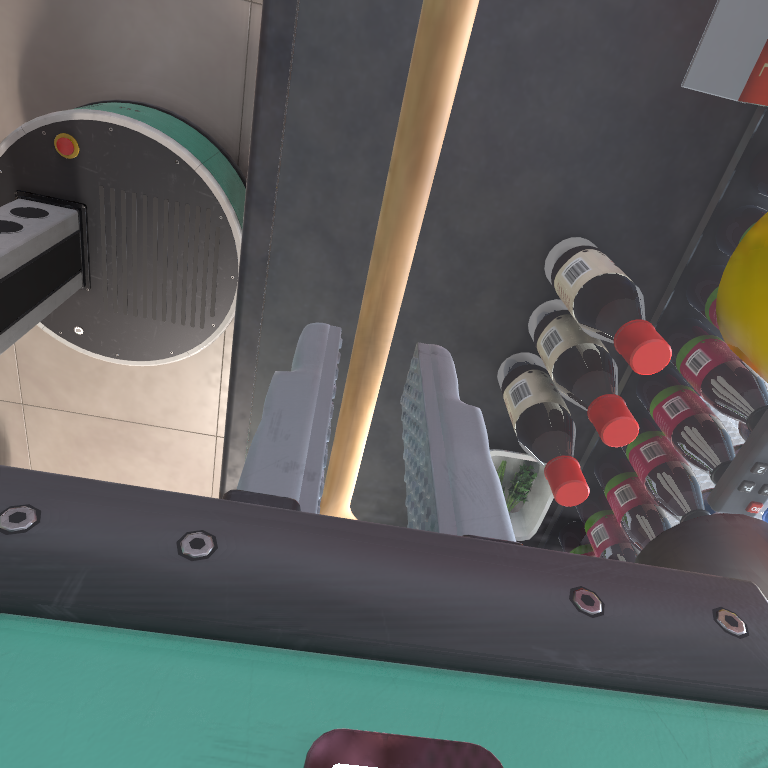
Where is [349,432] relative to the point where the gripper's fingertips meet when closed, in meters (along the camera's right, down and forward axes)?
(-0.008, 0.021, 0.021)

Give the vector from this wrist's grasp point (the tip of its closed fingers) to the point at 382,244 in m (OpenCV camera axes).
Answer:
(0.003, -0.032, -0.010)

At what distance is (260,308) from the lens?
66.2 centimetres

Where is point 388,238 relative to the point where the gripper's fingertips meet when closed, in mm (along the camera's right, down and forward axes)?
(4, -33, -12)

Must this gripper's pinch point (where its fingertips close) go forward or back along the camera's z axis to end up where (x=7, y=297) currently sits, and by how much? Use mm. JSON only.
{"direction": "forward", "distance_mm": 829}

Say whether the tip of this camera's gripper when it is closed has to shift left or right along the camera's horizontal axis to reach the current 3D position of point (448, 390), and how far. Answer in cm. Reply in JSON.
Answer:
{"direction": "right", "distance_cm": 1.9}

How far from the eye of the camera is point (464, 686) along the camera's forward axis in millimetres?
61

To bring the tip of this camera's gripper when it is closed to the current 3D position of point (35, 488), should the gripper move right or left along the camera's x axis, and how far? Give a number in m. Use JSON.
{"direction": "left", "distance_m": 0.040}

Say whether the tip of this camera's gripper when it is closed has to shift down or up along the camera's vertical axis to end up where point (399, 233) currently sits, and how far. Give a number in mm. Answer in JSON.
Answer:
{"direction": "up", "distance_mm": 34}

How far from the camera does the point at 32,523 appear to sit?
6.7 cm

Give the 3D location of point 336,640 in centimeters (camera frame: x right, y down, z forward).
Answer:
(-0.5, 2.8, 6.3)

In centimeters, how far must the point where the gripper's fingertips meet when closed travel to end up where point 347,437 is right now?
3.3

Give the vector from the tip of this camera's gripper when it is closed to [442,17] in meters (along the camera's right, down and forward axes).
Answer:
(0.016, -0.076, -0.038)

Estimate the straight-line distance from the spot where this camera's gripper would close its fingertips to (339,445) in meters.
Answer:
0.04

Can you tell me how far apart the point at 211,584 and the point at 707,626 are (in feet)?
0.21

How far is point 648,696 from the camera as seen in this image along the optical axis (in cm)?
6.6

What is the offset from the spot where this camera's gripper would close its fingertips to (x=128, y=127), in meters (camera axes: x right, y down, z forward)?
(-0.502, -0.502, 0.967)

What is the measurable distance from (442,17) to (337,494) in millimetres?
143

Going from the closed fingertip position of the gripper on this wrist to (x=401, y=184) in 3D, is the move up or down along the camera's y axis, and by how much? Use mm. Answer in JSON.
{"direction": "up", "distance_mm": 45}

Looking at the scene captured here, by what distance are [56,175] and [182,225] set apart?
26.1 cm
